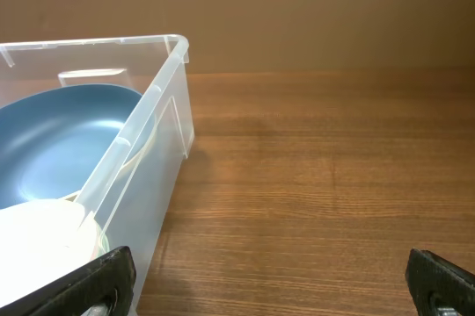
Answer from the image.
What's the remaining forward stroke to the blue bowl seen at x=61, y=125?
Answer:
10.9 inches
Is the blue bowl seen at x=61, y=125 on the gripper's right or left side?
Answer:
left
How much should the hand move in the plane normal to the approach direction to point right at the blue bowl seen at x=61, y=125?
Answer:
left 11.1 inches and down 1.7 inches
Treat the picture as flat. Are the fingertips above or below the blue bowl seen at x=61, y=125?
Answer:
below
